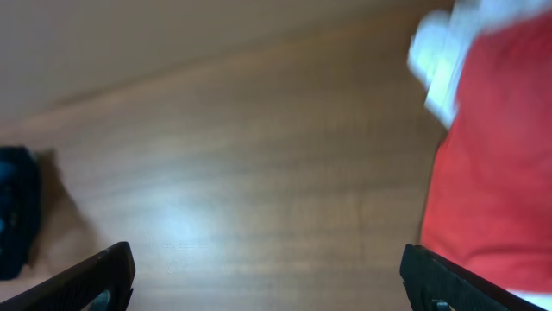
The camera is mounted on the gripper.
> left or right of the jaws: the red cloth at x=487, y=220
right
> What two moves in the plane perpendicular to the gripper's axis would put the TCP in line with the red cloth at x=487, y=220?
10.1 in to the right; 5.5 in down
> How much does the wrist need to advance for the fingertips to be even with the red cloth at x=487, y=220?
7.9 in
